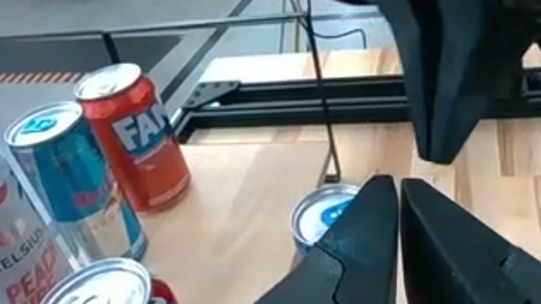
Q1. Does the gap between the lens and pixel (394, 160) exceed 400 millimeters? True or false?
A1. True.

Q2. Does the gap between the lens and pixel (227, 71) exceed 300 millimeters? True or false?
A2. True.

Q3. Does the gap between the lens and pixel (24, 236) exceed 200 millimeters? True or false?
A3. True.

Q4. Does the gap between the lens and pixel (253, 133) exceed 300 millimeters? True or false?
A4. True.

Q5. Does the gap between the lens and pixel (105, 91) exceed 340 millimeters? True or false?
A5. True.

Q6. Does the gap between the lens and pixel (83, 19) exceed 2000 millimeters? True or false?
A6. True.

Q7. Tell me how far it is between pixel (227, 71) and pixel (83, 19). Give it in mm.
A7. 3183

